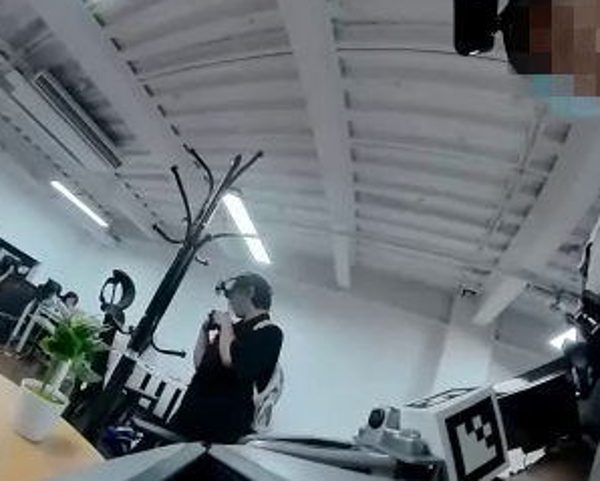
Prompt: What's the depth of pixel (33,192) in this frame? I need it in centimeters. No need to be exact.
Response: 370

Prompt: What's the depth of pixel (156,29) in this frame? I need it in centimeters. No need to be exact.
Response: 191

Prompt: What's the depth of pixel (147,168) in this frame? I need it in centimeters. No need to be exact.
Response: 351

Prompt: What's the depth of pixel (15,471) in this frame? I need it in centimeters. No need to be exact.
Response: 24

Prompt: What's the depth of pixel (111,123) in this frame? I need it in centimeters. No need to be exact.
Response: 292

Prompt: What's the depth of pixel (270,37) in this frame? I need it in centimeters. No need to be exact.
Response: 186

